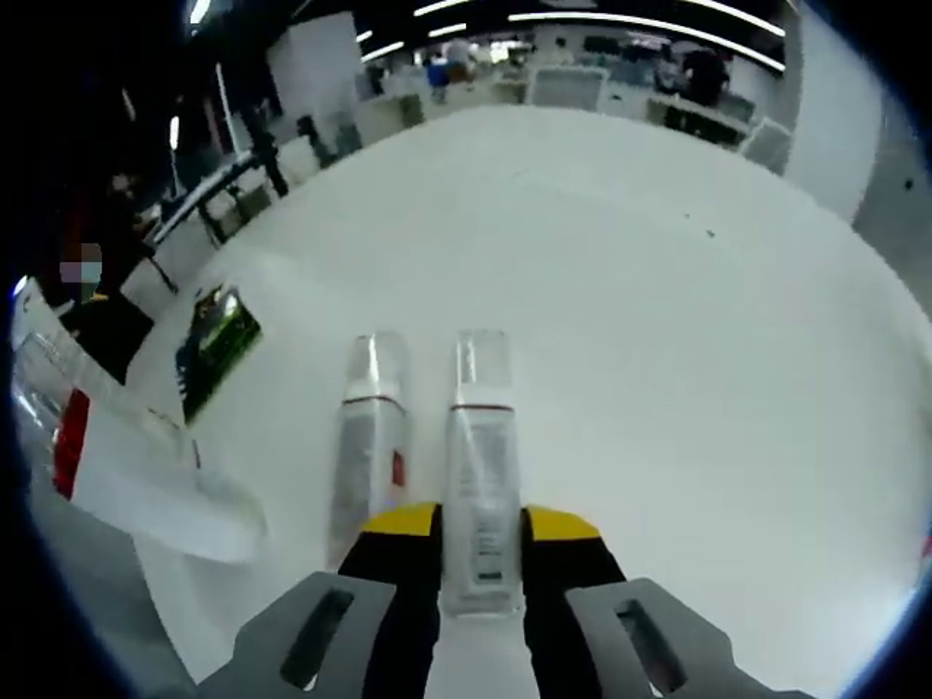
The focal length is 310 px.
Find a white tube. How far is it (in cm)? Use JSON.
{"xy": [484, 488], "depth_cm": 10.0}
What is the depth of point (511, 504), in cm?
9.7
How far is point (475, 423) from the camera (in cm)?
11.6
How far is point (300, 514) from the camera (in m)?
0.13
